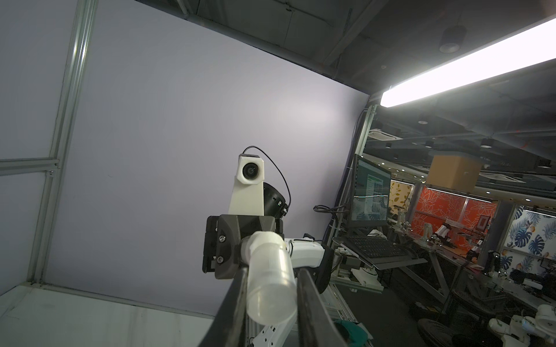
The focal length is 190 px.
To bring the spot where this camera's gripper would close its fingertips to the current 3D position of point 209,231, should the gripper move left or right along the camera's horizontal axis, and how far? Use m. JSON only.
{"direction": "left", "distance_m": 0.082}

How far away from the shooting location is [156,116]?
0.691 meters

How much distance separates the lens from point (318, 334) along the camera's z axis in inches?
2.38

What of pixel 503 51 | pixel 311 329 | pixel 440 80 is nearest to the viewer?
pixel 311 329

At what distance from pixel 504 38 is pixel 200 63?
0.773 m

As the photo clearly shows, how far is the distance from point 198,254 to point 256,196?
2.038 feet

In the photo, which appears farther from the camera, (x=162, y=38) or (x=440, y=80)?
(x=162, y=38)

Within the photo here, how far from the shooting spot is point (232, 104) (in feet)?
2.343

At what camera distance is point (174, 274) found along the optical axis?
758 millimetres

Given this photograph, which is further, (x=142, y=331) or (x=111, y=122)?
(x=111, y=122)

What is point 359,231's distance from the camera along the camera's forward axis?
87.2cm

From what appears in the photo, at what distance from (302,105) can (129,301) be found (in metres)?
0.937

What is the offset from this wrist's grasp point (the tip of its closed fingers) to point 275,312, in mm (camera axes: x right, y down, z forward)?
(1, 10, -6)

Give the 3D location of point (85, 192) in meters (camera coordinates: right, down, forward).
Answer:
(-0.666, 0.071, 0.692)

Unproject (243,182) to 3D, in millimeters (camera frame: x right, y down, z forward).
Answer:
(-39, 14, 257)

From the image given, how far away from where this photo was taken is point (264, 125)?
0.735 m

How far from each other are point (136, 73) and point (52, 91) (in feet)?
0.798

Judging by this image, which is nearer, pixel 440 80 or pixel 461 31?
pixel 440 80

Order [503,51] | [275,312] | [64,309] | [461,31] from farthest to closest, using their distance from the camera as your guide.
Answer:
[461,31]
[64,309]
[503,51]
[275,312]

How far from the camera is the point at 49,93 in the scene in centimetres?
60.0

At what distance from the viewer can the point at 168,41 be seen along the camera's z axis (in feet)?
2.183

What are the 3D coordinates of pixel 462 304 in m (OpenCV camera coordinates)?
(1.834, 1.213, 1.886)

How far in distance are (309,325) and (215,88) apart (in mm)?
747

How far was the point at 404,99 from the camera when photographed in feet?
1.846

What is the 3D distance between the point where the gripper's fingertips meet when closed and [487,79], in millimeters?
579

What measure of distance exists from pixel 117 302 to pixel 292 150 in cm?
80.2

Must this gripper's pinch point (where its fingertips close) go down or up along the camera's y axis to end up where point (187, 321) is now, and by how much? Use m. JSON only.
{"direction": "down", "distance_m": 0.446}
